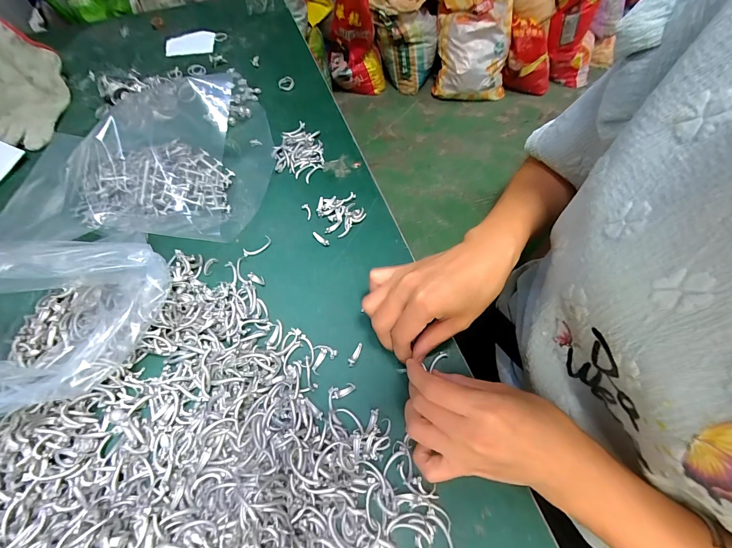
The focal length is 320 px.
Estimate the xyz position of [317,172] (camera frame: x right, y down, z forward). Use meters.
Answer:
(-0.058, -0.123, 0.390)

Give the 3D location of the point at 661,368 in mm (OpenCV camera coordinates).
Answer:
(156, 50, 170)

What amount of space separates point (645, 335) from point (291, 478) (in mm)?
245

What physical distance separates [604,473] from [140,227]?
45.8 centimetres

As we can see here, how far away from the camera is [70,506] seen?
0.750 feet

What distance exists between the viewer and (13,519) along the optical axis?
8.72 inches

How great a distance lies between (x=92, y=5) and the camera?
1.045 meters

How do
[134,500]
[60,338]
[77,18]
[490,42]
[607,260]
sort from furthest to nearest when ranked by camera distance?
[490,42] → [77,18] → [60,338] → [134,500] → [607,260]

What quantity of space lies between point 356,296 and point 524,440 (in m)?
0.178

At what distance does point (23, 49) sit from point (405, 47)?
1518 mm

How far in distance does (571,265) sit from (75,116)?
610 mm

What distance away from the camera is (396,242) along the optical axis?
344mm

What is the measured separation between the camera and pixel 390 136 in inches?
58.64

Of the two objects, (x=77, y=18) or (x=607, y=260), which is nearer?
(x=607, y=260)

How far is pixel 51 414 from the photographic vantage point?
255mm

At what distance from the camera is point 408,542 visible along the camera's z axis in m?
0.228

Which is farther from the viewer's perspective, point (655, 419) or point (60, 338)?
point (60, 338)

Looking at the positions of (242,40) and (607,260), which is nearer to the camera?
(607,260)

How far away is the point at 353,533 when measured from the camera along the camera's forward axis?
227mm

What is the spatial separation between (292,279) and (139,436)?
17.6 cm

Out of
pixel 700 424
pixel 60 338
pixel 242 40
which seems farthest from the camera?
pixel 242 40

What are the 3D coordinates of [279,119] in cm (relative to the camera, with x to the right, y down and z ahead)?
(-11.4, -20.5, 42.8)

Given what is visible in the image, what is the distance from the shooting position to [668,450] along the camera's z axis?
17.3 cm
